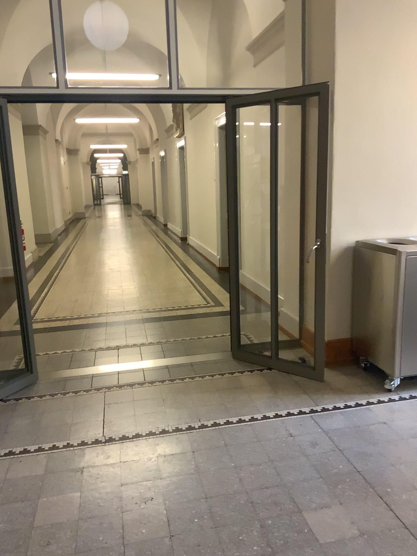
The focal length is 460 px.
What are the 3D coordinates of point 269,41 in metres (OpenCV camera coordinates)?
(0.63, -2.36, 4.73)

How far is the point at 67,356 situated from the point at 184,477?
207 centimetres

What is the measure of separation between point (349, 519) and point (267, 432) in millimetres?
790

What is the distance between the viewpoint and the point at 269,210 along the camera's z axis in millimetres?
3846

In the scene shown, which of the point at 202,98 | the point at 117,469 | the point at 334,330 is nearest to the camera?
the point at 117,469

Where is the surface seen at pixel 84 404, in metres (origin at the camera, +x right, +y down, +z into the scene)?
(-0.85, 0.91, 3.19)

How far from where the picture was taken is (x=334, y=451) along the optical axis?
2.55m

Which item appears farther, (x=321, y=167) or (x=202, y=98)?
(x=202, y=98)

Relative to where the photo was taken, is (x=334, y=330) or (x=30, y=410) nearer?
(x=30, y=410)

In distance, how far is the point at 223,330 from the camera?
15.3 ft

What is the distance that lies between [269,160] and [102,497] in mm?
2804

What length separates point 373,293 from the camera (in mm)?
3305

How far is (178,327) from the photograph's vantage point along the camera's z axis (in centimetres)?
477

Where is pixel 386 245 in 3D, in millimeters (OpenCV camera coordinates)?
(1330, -197, 3426)

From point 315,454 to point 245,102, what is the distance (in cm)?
248

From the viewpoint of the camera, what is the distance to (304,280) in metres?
3.48

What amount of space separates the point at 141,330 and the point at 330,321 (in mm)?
1952

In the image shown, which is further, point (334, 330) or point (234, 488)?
point (334, 330)

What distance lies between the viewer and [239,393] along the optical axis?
130 inches

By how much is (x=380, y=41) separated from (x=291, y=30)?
90cm

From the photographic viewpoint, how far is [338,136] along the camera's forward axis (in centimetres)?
342

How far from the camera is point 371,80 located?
339 centimetres

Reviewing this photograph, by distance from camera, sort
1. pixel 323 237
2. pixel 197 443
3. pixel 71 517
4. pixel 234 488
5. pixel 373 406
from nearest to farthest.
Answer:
pixel 71 517, pixel 234 488, pixel 197 443, pixel 373 406, pixel 323 237
